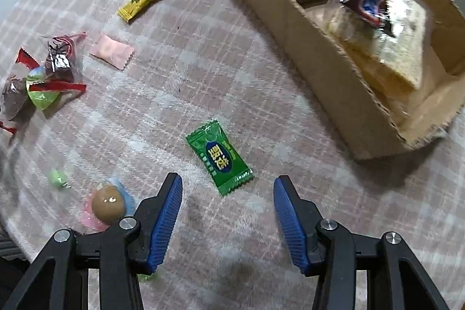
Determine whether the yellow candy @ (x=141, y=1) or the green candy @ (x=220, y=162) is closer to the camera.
Looks like the green candy.
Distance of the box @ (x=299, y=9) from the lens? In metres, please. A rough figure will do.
The depth is 0.11 m.
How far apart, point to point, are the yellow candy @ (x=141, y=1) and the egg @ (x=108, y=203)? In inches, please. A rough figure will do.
approx 7 in
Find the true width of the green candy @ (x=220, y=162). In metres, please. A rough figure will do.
Maybe 0.02 m.
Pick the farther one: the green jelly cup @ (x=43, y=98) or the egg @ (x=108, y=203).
I'd go with the green jelly cup.
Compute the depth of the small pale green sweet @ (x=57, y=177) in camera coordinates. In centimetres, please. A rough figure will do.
Roughly 15 cm from the viewpoint.
